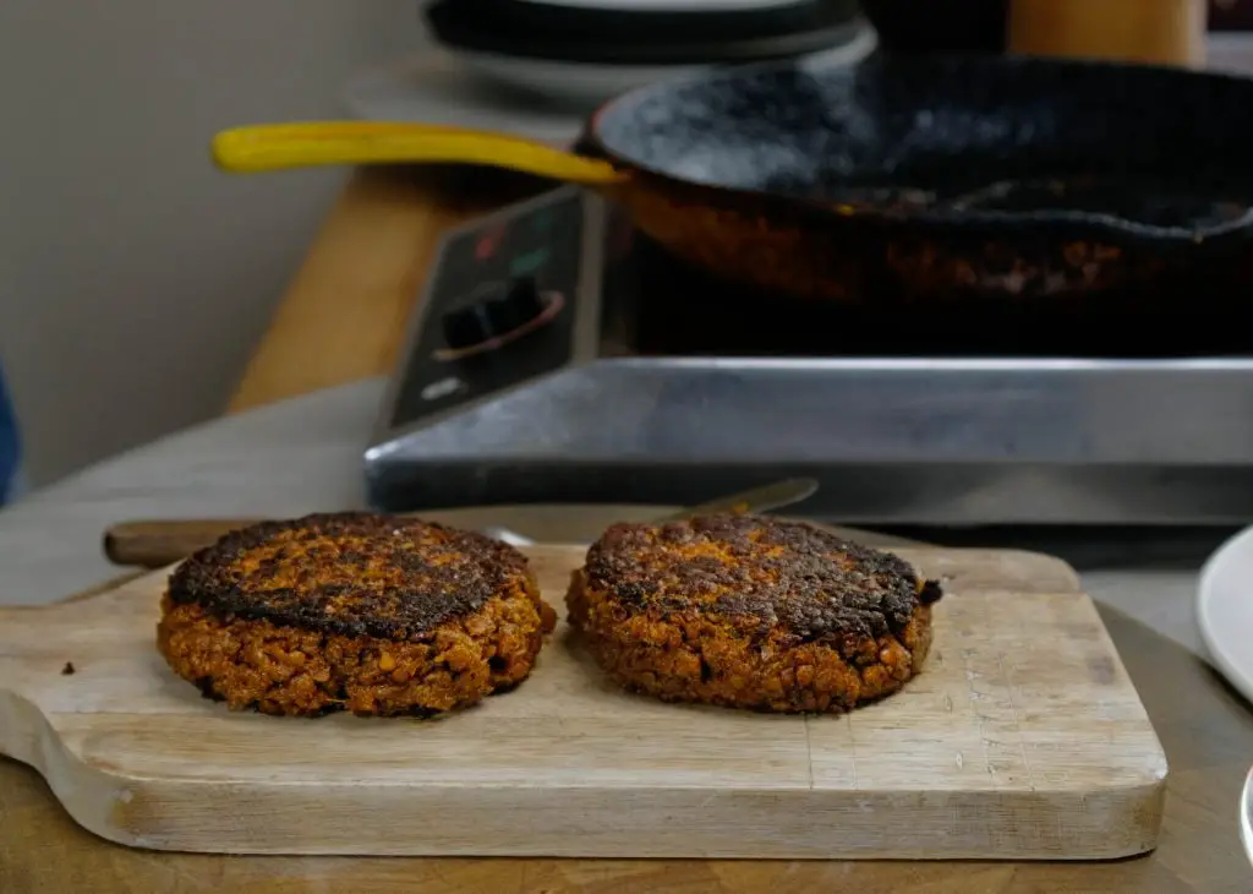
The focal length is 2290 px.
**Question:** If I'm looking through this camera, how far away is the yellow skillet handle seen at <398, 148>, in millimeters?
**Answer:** 737 millimeters

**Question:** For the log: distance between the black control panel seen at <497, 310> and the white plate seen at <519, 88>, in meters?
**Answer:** 0.434 meters

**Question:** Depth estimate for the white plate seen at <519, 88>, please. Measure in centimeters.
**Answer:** 117.7 centimeters

